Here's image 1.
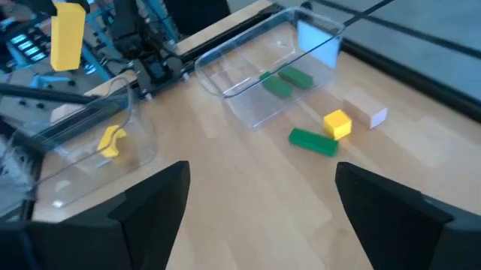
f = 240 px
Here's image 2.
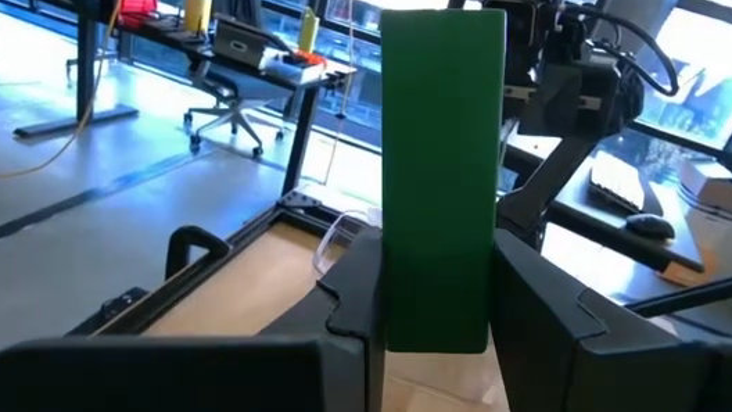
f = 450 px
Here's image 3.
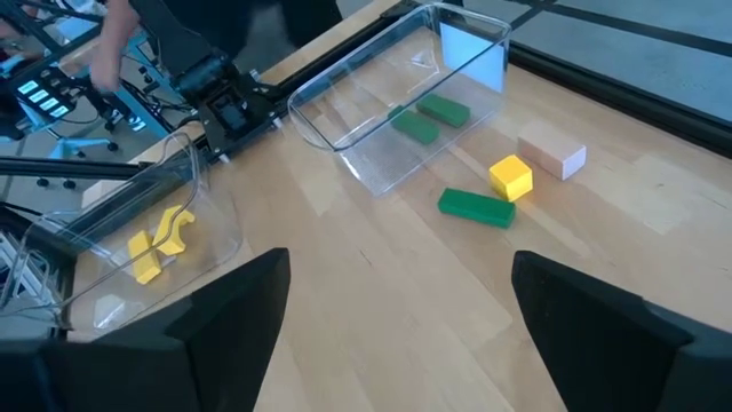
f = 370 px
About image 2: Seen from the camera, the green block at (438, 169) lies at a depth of 9.0 centimeters.
